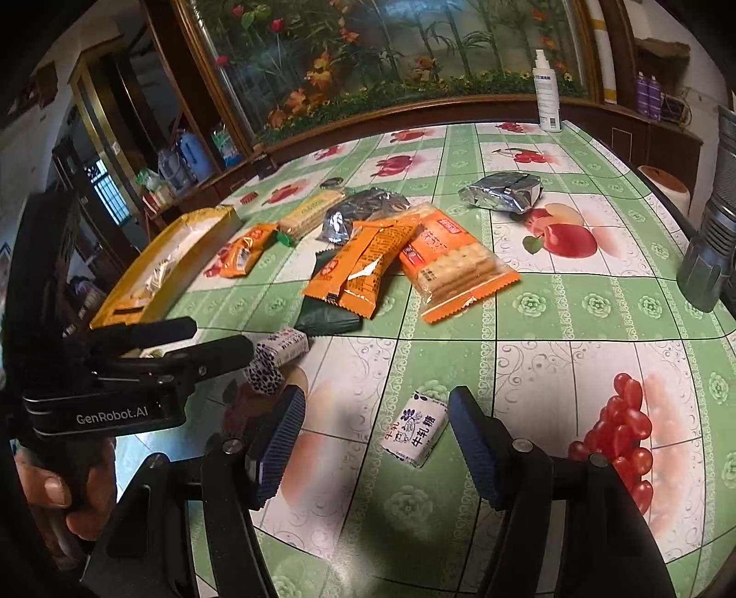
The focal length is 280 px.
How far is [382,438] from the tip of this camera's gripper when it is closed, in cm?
2.7

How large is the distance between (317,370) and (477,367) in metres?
0.10

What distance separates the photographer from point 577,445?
0.10 meters

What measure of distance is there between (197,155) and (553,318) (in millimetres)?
1906

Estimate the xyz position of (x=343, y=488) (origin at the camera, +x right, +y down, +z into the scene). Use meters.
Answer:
(-0.016, 0.086, 0.123)

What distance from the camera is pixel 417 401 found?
0.431 feet

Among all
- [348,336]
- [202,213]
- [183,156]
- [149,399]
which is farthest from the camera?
[183,156]

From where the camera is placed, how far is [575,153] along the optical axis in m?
0.30

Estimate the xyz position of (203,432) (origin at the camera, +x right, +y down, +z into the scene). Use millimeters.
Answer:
(-127, 85, 168)

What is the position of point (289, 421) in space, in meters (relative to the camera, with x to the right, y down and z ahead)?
(-0.032, 0.039, 0.097)

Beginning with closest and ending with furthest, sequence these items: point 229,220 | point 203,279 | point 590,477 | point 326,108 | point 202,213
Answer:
point 590,477 → point 203,279 → point 229,220 → point 202,213 → point 326,108

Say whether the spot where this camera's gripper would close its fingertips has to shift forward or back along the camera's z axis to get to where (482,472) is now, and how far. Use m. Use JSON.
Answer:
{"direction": "back", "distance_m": 0.055}

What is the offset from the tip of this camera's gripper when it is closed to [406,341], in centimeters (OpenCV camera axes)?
(1.8, -2.2, 4.4)

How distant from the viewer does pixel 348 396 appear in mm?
159

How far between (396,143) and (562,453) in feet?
1.84

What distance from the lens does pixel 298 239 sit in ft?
0.99

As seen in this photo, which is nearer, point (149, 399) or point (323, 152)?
point (149, 399)

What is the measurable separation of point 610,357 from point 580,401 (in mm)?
36

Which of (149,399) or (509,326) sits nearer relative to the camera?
(149,399)

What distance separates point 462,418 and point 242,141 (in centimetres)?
169.5

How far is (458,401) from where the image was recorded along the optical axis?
0.10 meters

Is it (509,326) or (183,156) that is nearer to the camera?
(509,326)

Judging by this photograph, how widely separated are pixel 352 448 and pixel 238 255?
0.25 m

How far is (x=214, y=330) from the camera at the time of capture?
0.24 metres

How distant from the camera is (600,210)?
201 millimetres

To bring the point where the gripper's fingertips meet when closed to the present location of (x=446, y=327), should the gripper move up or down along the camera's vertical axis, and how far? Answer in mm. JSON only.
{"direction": "up", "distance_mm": 30}

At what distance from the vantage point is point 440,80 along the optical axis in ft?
2.90
